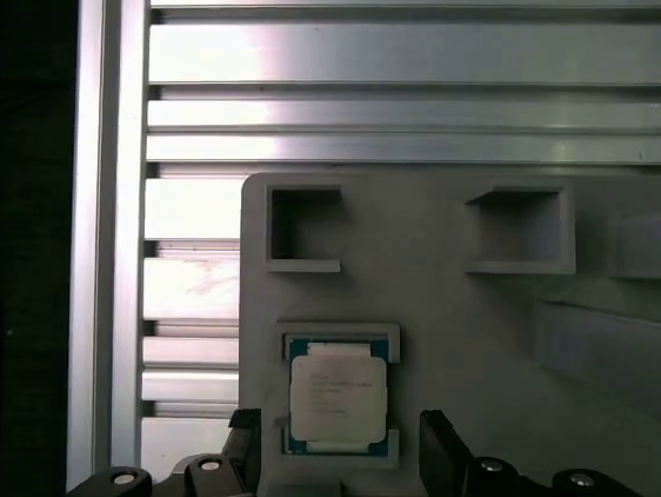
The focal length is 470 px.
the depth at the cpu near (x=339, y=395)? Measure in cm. 20.9 cm.
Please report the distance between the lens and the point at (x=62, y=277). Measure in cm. 106.1 cm.
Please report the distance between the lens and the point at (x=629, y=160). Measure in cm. 23.6 cm.
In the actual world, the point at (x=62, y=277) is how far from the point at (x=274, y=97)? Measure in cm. 102.8 cm.
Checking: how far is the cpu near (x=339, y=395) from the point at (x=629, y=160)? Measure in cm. 18.4 cm.
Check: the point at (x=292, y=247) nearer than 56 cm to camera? Yes.
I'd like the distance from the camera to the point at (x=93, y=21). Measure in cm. 23.3 cm.
